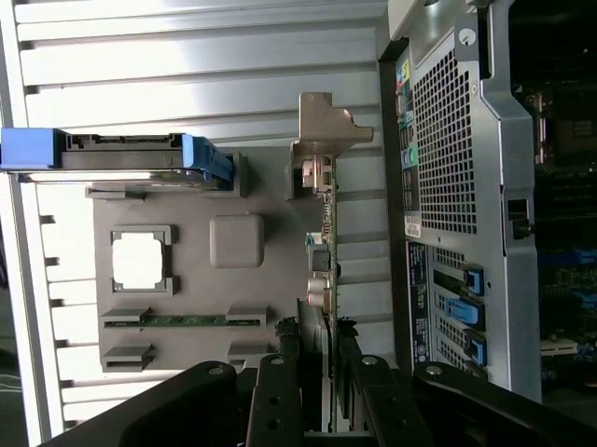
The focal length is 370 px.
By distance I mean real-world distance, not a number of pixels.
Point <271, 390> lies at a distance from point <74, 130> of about 35.0 cm.
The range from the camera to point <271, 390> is 8.7 cm.
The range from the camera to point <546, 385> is 33.5 cm.
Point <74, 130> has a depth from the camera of 34.1 cm.
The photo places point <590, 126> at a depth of 32.5 cm.
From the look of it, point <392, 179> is 32.8 cm from the camera.
